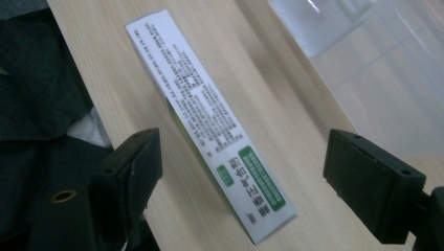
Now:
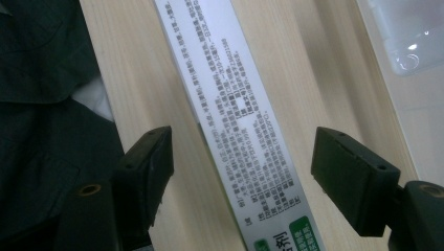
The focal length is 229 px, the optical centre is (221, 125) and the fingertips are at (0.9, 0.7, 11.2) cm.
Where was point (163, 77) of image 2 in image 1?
[143, 95]
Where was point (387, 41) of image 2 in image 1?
[297, 36]
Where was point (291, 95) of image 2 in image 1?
[246, 93]
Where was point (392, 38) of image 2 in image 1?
[299, 34]
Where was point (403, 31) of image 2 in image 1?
[306, 30]
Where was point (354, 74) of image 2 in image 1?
[292, 70]
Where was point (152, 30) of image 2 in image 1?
[129, 63]
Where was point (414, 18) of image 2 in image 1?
[309, 21]
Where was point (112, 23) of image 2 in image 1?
[97, 63]
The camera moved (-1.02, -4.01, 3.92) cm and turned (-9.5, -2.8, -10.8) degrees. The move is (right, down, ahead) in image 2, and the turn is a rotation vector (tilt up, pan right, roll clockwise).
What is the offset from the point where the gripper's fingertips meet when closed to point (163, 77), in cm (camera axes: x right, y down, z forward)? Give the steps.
In image 1: (143, 95)
Lens distortion: small
With the camera's turn undone = (143, 95) rotated by (9.5, 2.8, 10.8) degrees = (163, 42)
Shift in y = 42 − 77 = -35 px
Pixels from centre = 42 − 125 = -83 px
Depth = (focal length × move down − pixels from centre × move ahead) / shift = (229 × (-4.01) − (-83) × 3.92) / (-35) = (-918.29 − (-325.36)) / (-35) = -592.93 / (-35) = 16.9 cm
Right of the camera = (x − centre x) × depth / focal length = (163 − 221) × 16.9 / 229 = -4.3 cm
Down from the camera = (y − centre y) × depth / focal length = (77 − 125) × 16.9 / 229 = -3.5 cm
From the fingertips = (right, down, depth) − fingertips = (-4.3, -3.5, 16.9) − (0.9, 0.7, 11.2) = (-5.2, -4.2, 5.7) cm
Between the fingers? no
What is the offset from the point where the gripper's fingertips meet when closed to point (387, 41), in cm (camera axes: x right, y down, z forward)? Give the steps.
In image 1: (297, 36)
Lens distortion: small
With the camera's turn undone = (297, 36) rotated by (9.5, 2.8, 10.8) degrees = (337, 6)
Shift in x = 337 − 387 = -50 px
Pixels from centre = 337 − 221 = 116 px
Depth = (focal length × move right − pixels from centre × move ahead) / shift = (229 × (-1.02) − 116 × 3.92) / (-50) = (-233.58 − 454.72) / (-50) = -688.3 / (-50) = 13.8 cm
Right of the camera ≈ 10.2 cm
Down from the camera ≈ -5.1 cm
From the fingertips = (right, down, depth) − fingertips = (10.2, -5.1, 13.8) − (0.9, 0.7, 11.2) = (9.3, -5.8, 2.6) cm
Between the fingers? no
